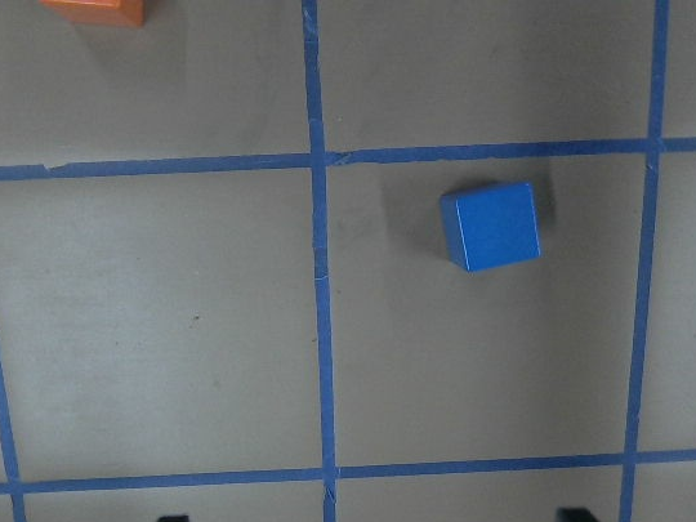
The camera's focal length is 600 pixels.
1. Any idea how wide the blue block is?
A. 0.03 meters
B. 0.11 meters
C. 0.22 meters
D. 0.06 meters
D
